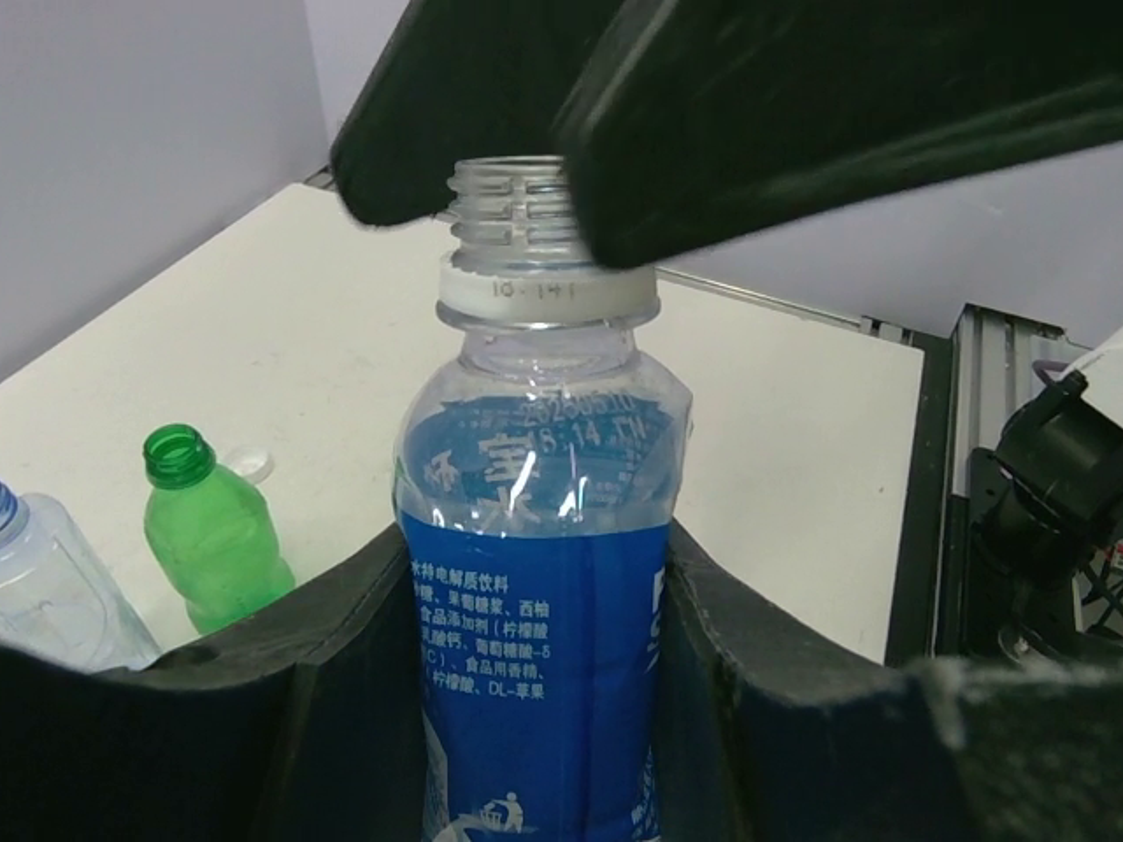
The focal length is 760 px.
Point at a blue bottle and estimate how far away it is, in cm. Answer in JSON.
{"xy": [543, 434], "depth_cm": 10.0}
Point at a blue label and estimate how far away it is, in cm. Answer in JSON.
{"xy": [537, 606], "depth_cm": 9.6}
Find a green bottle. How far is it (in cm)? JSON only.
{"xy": [207, 521], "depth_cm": 38.3}
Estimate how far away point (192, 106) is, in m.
0.708
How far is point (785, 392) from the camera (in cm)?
65.5
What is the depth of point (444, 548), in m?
0.100
